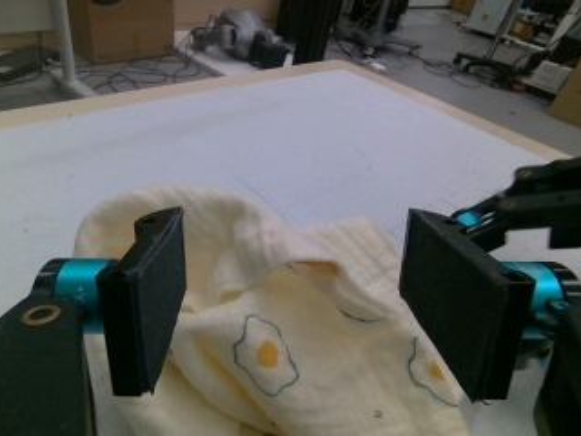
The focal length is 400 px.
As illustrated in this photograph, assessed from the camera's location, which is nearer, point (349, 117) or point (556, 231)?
point (556, 231)

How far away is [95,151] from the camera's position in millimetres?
301

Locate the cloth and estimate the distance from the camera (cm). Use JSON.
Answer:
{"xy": [271, 362], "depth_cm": 15.0}

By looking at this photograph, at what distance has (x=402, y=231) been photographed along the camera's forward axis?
0.297m

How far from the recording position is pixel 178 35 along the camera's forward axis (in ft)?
8.394

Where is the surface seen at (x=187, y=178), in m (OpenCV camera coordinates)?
(-0.079, -0.030, 0.296)

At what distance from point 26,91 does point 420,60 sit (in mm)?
2832

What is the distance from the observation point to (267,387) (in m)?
0.144

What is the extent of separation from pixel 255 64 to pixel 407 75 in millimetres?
1169

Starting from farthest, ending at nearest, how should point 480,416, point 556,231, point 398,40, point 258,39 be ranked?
point 398,40
point 258,39
point 556,231
point 480,416

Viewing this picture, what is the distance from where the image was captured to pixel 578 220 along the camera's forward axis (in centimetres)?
21.0

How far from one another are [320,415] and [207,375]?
46 mm

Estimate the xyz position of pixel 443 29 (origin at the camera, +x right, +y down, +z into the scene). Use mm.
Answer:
(1682, -2077, 4491)

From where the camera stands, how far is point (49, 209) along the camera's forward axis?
0.239 meters

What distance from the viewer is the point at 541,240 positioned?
12.75 inches

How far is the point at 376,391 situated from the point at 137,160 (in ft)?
0.788

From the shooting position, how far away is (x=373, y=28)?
11.177 feet

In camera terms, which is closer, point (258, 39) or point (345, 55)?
point (258, 39)
